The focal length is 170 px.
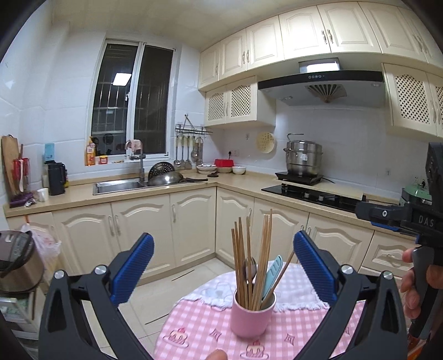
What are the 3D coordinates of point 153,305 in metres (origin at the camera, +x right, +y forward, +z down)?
(-0.506, 0.927, 0.862)

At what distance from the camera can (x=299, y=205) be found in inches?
35.63

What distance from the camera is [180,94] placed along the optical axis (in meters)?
1.63

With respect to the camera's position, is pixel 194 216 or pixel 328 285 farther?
pixel 194 216

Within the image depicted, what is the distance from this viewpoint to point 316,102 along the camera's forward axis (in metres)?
1.18

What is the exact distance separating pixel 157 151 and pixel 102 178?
659mm

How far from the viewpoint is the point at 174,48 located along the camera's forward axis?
58.40 inches

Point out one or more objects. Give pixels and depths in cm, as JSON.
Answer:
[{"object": "light blue spatula-like utensil", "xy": [272, 273], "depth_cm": 29.1}, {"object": "pink checked tablecloth", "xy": [199, 330], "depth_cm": 26.6}]

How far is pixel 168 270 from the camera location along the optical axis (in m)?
1.26

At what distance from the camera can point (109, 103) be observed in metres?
1.24

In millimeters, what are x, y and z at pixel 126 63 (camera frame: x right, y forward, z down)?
(-1001, 1218, -1258)

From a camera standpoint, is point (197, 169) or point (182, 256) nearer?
point (182, 256)

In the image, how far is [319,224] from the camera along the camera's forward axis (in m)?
0.82

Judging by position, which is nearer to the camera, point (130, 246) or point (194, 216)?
point (130, 246)

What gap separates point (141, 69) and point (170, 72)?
0.35m

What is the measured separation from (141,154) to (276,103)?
1.39 m

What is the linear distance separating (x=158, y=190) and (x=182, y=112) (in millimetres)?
1024

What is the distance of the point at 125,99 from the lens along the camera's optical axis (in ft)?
4.38
